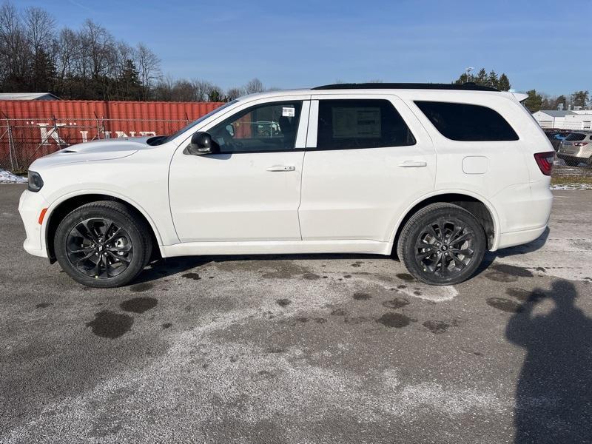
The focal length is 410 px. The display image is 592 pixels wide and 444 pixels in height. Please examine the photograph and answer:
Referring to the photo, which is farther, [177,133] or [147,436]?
[177,133]

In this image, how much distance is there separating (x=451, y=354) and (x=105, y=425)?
7.62 feet

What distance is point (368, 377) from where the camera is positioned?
2.75 m

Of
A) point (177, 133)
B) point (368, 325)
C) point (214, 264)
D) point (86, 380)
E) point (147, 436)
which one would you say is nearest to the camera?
point (147, 436)

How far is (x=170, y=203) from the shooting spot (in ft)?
12.8

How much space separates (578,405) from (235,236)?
116 inches

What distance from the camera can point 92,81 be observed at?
63.0 m

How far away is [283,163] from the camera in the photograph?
387cm

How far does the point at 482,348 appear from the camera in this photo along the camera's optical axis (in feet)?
10.1

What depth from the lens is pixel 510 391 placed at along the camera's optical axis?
261cm

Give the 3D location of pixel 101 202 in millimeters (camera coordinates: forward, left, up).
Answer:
(3932, 1867, 188)

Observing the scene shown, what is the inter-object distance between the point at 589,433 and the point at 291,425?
1616 millimetres

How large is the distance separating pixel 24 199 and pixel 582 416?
4.75m

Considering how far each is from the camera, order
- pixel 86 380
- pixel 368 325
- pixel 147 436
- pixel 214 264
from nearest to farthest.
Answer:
1. pixel 147 436
2. pixel 86 380
3. pixel 368 325
4. pixel 214 264

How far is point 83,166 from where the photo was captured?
12.5 feet

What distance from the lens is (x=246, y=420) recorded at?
92.1 inches

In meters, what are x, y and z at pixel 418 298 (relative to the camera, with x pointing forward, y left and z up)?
(3.94, -1.18, -0.73)

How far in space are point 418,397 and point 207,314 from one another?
74.4 inches

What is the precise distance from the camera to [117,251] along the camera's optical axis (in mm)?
4012

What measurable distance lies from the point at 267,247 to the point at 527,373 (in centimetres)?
241

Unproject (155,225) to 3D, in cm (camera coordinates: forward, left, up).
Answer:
(397, 136, -3)

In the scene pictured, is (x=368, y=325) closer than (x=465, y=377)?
No
